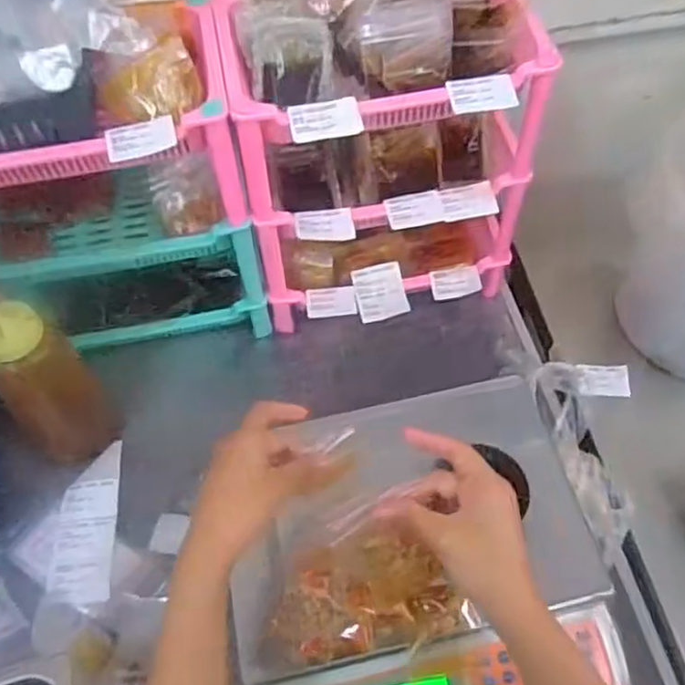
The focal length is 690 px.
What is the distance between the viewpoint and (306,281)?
0.83m

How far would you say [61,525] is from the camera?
71.7 centimetres

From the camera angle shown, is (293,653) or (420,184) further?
(420,184)

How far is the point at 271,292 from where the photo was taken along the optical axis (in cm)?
81.4

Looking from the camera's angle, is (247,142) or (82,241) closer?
(247,142)

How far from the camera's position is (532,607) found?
0.43m

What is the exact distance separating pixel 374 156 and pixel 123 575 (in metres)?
0.50

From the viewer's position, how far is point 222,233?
2.336 feet

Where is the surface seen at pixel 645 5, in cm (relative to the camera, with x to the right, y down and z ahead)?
(36.4, -40.5, 82.8)

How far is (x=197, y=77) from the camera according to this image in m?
0.62

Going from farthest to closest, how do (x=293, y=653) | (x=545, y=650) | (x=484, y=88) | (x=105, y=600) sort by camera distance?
1. (x=105, y=600)
2. (x=484, y=88)
3. (x=293, y=653)
4. (x=545, y=650)

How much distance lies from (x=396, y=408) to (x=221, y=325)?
23.3 cm

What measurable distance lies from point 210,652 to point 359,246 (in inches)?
20.98

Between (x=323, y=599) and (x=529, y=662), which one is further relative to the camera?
(x=323, y=599)

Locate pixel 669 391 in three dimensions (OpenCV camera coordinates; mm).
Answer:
(389, 58, 806)

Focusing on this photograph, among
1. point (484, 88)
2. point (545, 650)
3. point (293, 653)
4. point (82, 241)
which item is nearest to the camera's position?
point (545, 650)

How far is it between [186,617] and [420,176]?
0.50 m

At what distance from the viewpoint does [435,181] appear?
2.400ft

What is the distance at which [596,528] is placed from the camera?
26.01 inches

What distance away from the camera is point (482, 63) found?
0.66 metres

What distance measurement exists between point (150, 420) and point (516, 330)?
460mm

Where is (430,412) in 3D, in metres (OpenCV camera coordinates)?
(0.105, 0.083, 0.807)

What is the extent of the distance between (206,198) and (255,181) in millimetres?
79
